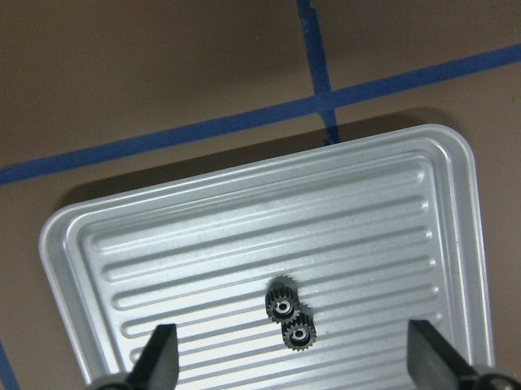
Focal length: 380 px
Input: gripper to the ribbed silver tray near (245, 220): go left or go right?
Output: Hmm, left.
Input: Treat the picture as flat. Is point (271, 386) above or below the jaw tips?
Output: Point (271, 386) appears below the jaw tips in the picture.
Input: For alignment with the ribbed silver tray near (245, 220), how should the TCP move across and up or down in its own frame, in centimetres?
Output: Move the gripper 2.3 centimetres to the left and 3.6 centimetres up.
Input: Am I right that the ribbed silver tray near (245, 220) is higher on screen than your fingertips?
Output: Yes.
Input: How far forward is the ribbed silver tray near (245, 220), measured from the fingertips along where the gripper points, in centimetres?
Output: About 7.7 centimetres along the axis.
